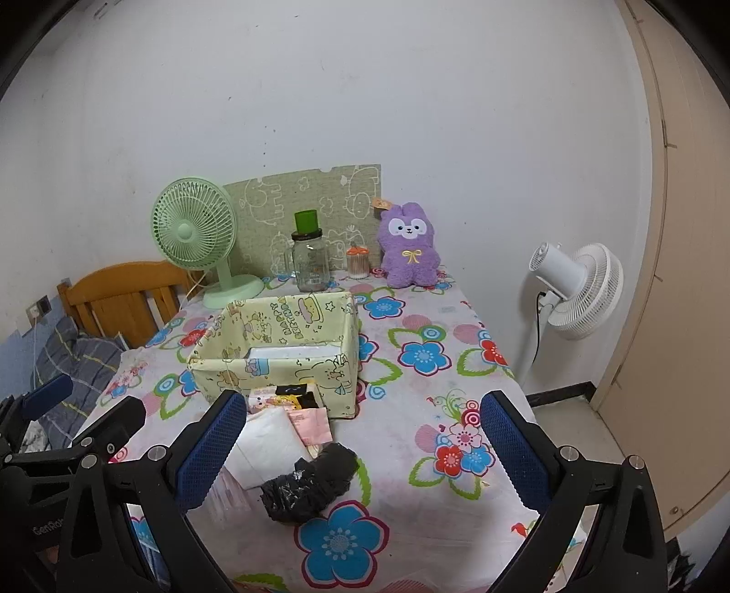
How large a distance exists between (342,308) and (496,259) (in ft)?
1.88

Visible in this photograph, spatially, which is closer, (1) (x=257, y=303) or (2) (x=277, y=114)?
(1) (x=257, y=303)

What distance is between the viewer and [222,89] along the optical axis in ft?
1.68

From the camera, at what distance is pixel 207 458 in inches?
2.89

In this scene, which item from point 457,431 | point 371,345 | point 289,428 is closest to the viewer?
point 289,428

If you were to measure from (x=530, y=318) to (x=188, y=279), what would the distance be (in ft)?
3.71

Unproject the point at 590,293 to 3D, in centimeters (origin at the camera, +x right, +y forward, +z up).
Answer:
(56.7, 53.1, 4.8)

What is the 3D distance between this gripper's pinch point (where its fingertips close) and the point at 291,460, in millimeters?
164

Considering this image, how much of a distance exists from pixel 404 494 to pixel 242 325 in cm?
33.9

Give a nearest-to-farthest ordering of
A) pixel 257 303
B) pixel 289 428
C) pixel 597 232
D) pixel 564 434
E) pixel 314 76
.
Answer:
pixel 289 428, pixel 257 303, pixel 314 76, pixel 597 232, pixel 564 434

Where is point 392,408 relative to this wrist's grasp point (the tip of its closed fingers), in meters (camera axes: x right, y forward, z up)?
(0.035, 0.205, -0.082)

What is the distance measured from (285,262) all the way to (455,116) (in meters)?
0.62

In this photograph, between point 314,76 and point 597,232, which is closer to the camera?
point 314,76

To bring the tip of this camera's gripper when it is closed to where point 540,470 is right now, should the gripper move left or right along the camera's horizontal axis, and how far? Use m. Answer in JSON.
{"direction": "right", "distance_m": 0.051}

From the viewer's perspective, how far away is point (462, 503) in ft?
0.69

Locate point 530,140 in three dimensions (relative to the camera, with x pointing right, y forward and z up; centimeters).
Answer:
(47.8, 58.1, 48.9)

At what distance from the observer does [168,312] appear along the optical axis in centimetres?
80.9

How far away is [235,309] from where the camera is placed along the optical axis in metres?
0.41

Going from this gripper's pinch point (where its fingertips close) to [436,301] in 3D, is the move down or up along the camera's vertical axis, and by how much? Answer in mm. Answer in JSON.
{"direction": "up", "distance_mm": 59}

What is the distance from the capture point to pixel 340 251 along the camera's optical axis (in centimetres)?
75.8

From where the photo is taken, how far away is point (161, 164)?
601 millimetres

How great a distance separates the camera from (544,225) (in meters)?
0.70

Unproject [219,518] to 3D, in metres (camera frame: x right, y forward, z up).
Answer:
(-0.146, 0.201, -0.211)

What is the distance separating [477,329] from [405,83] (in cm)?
61.8

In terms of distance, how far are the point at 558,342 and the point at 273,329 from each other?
1053mm

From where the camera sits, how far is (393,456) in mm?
273

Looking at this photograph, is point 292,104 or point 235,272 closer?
point 292,104
